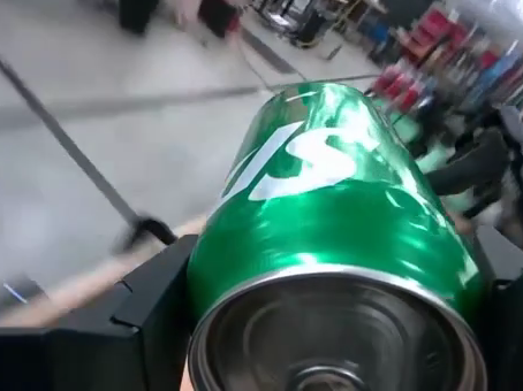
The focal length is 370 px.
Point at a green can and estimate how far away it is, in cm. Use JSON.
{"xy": [336, 283], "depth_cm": 7.0}
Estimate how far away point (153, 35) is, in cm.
336.1
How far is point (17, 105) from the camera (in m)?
1.924
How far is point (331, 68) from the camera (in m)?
5.291
